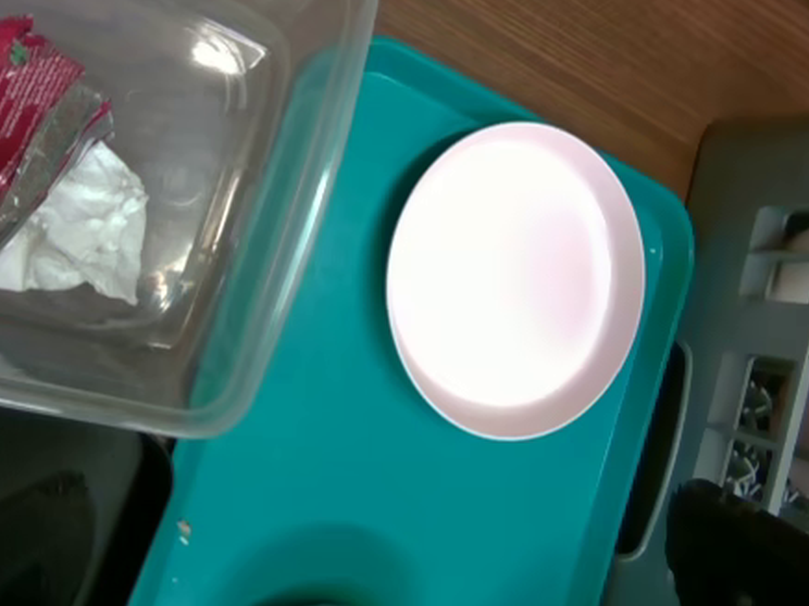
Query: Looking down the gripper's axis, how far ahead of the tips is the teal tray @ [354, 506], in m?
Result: Still 0.184 m.
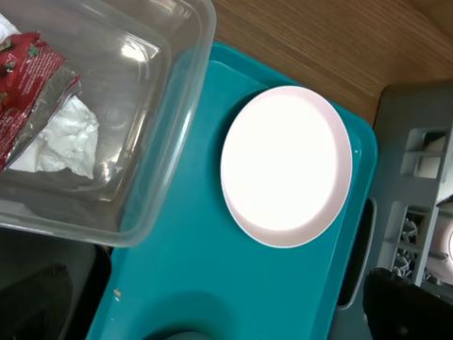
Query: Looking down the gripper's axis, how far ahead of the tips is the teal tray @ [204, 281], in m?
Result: Still 0.184 m.
